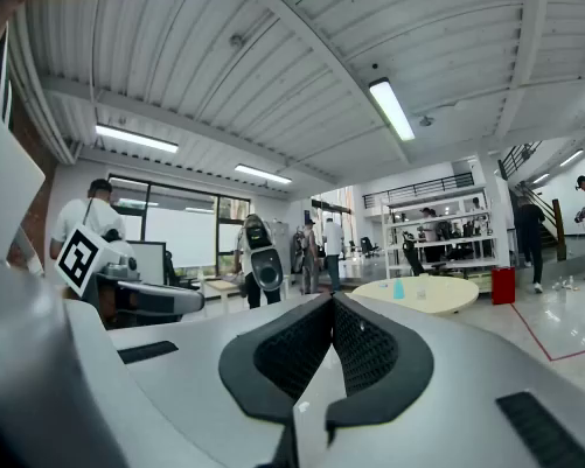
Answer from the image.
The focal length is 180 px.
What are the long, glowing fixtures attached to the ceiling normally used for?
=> They are normally used to light the room.
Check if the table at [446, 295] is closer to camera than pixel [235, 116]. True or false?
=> True
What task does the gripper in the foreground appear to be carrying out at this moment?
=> No specific task is evident, as the gripper does not appear to be holding anything.
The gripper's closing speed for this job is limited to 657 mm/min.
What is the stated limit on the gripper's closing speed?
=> 657 mm/min
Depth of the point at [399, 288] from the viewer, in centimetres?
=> 108 centimeters
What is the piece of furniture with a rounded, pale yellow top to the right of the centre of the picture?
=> It is a table.
